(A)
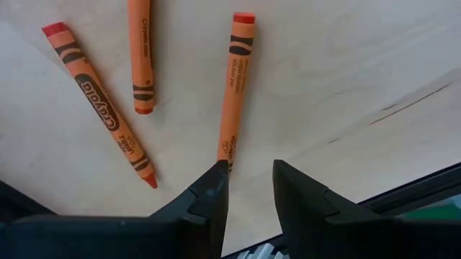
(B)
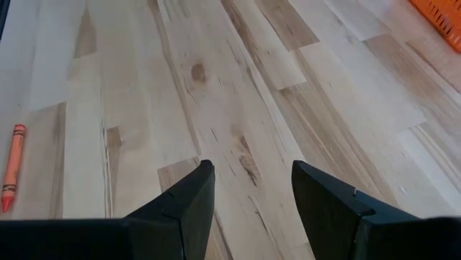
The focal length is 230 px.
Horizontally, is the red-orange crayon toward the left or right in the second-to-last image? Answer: Left
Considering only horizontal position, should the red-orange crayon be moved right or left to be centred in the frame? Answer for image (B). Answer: Right
